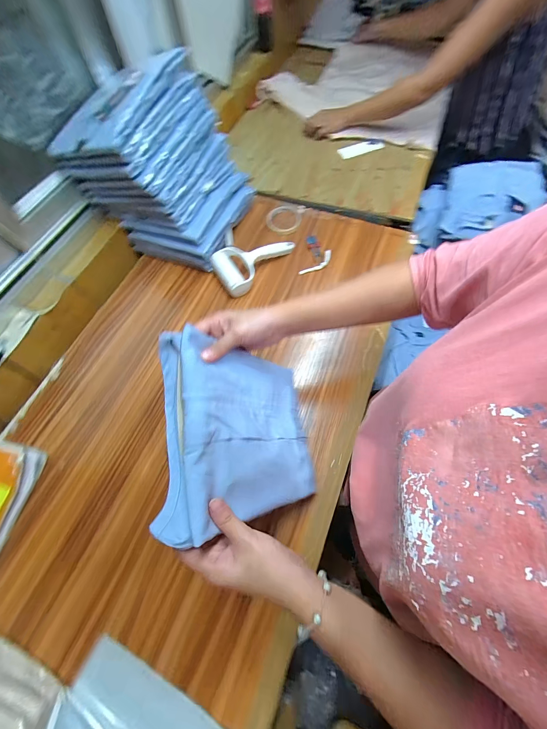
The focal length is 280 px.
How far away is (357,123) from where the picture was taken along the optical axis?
33.41 inches

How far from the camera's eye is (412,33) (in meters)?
1.02

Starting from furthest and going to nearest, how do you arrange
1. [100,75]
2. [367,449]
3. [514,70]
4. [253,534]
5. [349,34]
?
[349,34] > [514,70] > [100,75] > [367,449] > [253,534]

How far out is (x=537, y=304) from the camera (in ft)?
0.61

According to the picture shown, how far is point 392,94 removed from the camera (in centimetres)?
75.7

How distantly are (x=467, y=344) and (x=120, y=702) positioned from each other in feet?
2.08

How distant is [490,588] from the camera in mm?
155

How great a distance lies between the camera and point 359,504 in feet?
1.21

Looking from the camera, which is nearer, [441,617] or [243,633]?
[441,617]

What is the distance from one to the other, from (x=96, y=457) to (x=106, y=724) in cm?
34.7

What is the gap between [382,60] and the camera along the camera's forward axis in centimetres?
102.4

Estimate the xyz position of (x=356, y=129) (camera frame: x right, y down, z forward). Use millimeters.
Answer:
(254, -719, 851)

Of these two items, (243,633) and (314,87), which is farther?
(314,87)

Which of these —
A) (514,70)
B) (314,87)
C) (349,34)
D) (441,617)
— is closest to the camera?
(441,617)

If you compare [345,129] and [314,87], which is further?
[314,87]

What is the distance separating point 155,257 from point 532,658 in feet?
2.64

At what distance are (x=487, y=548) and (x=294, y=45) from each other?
1810mm

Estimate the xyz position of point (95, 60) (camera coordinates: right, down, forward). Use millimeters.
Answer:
(-356, -607, 555)

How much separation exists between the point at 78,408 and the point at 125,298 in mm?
259

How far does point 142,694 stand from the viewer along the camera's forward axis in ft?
1.33

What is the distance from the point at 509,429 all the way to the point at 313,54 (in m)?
1.55

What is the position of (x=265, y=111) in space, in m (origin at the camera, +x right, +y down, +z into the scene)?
(-0.025, -0.836, 0.918)

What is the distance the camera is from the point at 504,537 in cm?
16.4
